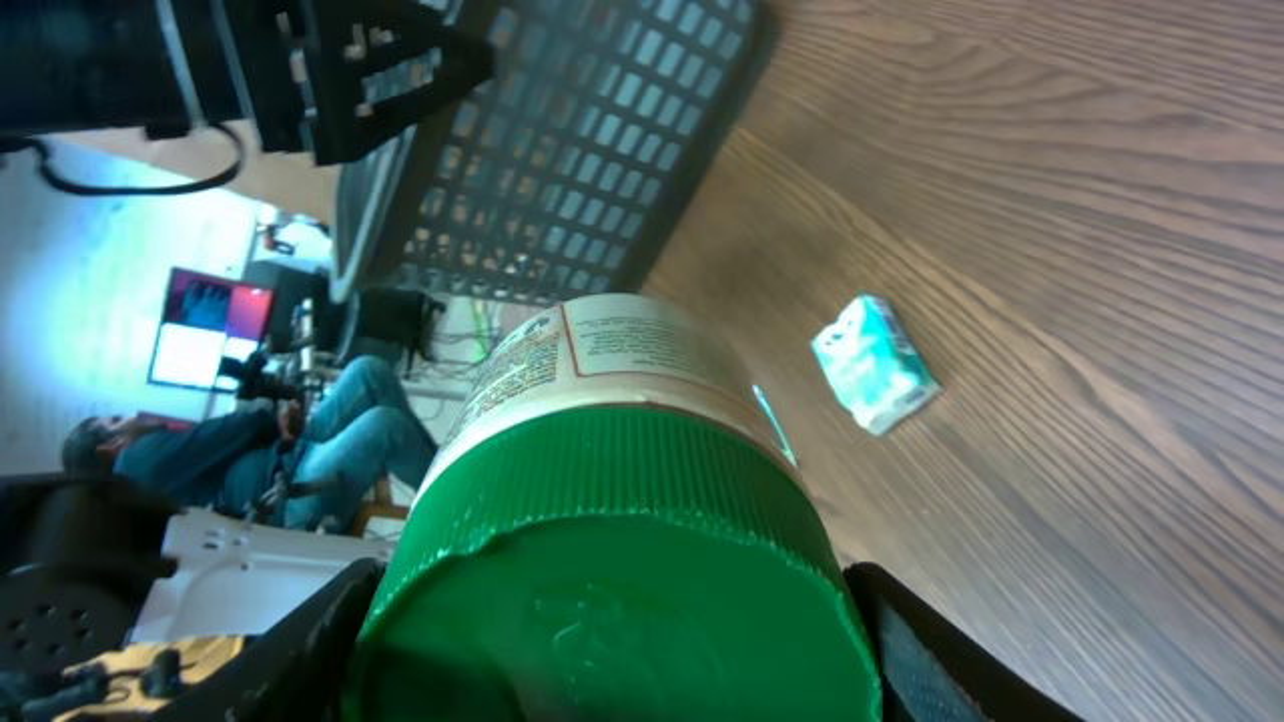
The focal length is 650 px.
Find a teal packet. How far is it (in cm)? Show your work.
Pixel: (885, 384)
Endpoints: (840, 317), (904, 417)
Apparent size = sqrt((904 - 840)**2 + (417 - 317)**2) = 119 px
Real size ~ 7.5 cm
Distance from the camera = focal length * real size / apparent size = 650 * 7.5 / 119 = 41.0 cm
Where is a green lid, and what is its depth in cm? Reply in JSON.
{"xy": [612, 588], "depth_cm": 7.3}
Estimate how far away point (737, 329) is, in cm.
54.5
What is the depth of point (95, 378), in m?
3.19
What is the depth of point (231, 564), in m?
0.39
